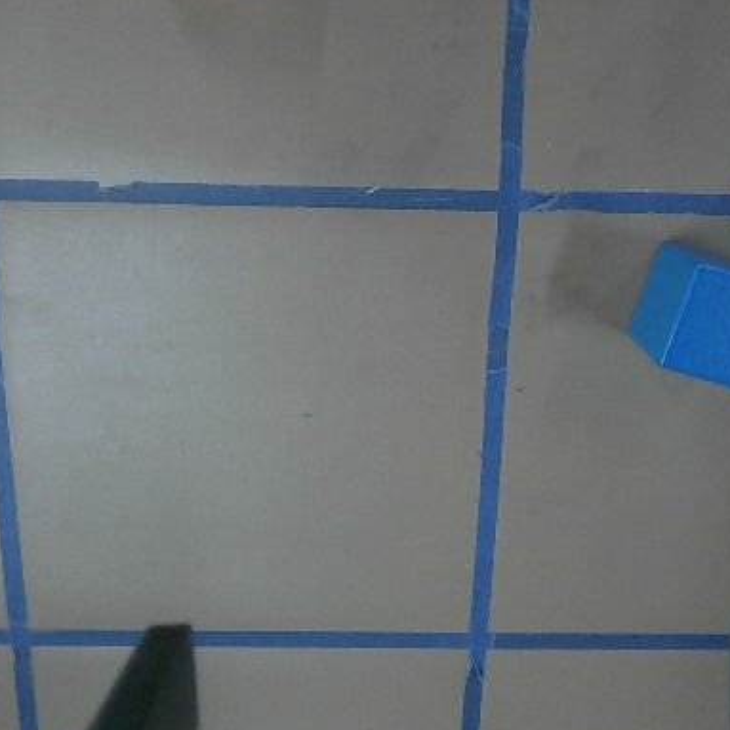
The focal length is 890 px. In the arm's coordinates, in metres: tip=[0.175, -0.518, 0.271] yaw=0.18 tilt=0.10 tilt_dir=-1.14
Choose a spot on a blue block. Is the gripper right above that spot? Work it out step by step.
Blue block: pixel (713, 321)
Going straight down, the gripper lands at: (402, 321)
Offset right in the picture ≈ 0.131 m
Offset up in the picture ≈ 0.008 m
Picture right, in the arm's axes = (cos(yaw), sin(yaw)) = (cos(0.18), sin(0.18)) = (0.984, 0.179)
Picture up, in the arm's axes = (-sin(yaw), cos(yaw)) = (-0.179, 0.984)
Move = offset right × picture right + offset up × picture up = 0.131 × (0.984, 0.179) + 0.008 × (-0.179, 0.984) = (0.127, 0.031) m
Goal = tip + move = (0.175, -0.518) + (0.127, 0.031) = (0.302, -0.487) m
Distance to move = √(0.127² + 0.031²) = 0.131 m
Lined up (within 0.02 m)? 0.131 ≥ 0.02, so no
